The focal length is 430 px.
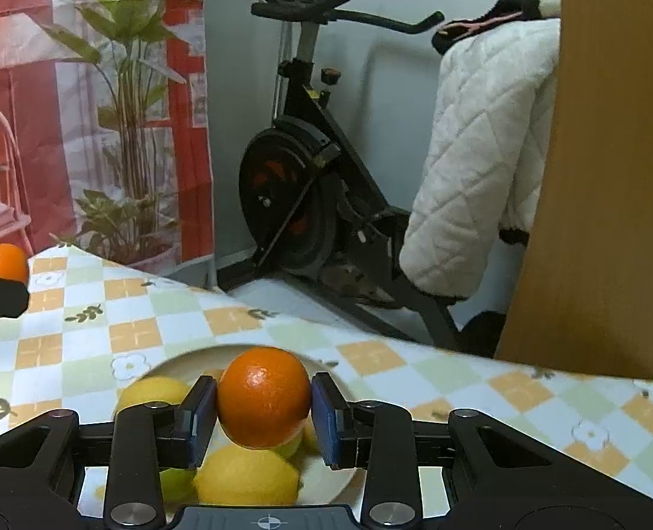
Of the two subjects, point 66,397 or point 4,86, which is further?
point 4,86

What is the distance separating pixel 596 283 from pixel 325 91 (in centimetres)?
88.6

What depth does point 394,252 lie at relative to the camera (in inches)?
40.94

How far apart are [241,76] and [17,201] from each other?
908 mm

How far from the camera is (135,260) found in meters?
1.088

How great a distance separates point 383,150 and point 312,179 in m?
0.334

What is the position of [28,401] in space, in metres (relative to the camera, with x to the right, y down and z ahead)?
(-0.275, 0.128, 0.328)

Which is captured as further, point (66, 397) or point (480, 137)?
point (480, 137)

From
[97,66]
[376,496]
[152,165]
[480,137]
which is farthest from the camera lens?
[152,165]

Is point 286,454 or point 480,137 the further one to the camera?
point 480,137

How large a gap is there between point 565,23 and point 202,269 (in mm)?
1138

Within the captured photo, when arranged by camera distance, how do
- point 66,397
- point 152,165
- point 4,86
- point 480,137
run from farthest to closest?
point 152,165 → point 4,86 → point 480,137 → point 66,397

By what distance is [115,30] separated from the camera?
32.53 inches

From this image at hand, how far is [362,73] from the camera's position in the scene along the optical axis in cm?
134.7

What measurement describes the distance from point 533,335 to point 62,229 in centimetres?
100.3

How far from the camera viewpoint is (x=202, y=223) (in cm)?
119.3

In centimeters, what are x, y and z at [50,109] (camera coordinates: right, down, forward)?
(-59.9, -35.7, 79.4)

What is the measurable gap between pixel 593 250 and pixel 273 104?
1.338m

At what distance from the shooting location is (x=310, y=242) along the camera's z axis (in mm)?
1321

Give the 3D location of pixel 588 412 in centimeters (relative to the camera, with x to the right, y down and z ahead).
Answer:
(26.6, 14.0, 36.4)

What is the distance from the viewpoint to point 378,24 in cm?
115.8

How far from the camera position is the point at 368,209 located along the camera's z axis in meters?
0.971

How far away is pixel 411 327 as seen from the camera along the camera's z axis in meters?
1.290
